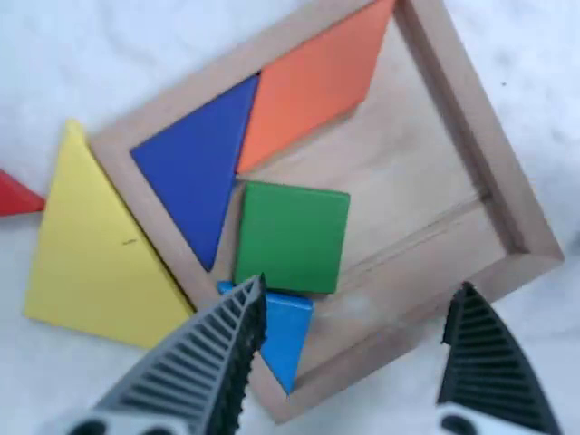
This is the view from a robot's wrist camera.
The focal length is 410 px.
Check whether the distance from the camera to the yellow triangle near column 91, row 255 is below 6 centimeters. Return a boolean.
False
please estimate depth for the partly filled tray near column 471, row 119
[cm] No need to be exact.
14 centimeters.
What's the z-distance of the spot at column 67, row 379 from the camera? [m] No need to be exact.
0.15 meters.
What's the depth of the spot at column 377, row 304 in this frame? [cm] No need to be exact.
16 centimeters.
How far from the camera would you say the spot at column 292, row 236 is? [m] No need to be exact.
0.14 meters.
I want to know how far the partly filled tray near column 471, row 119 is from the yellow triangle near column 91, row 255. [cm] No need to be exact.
14 centimeters.
